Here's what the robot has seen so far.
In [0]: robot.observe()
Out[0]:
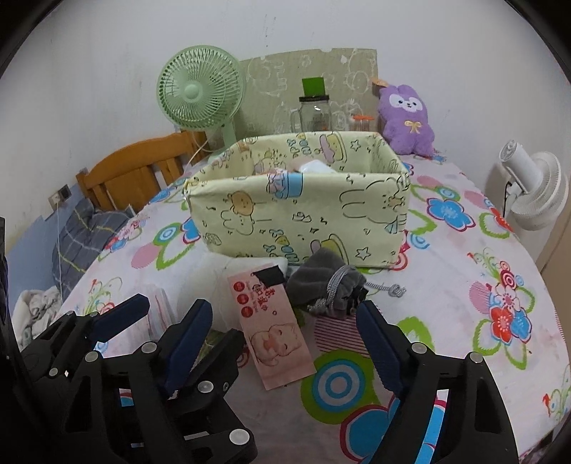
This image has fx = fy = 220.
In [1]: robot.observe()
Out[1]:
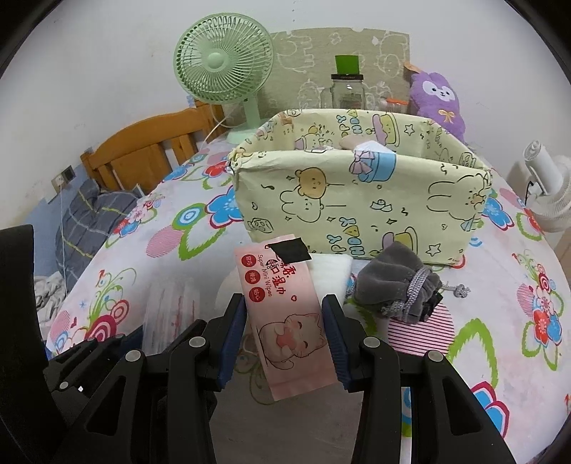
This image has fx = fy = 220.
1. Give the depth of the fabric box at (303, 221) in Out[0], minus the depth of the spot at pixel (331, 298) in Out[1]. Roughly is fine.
3 inches.
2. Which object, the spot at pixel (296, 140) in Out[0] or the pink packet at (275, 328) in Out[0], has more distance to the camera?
The spot at pixel (296, 140) in Out[0].
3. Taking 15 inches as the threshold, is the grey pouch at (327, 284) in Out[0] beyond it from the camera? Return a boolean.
False
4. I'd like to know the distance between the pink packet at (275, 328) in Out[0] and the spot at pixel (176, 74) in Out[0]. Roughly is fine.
20 inches.
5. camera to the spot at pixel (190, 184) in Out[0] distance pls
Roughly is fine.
7 inches.
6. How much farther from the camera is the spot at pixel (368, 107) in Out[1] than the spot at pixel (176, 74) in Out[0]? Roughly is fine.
6 inches.
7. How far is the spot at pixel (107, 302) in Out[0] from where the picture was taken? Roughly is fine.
8 inches.
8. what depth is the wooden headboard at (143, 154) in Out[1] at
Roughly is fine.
28 inches.
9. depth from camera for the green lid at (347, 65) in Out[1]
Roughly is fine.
13 inches.
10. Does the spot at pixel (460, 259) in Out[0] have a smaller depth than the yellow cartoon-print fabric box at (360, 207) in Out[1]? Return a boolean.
False
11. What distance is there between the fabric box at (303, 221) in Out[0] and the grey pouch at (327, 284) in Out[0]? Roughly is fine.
2 inches.
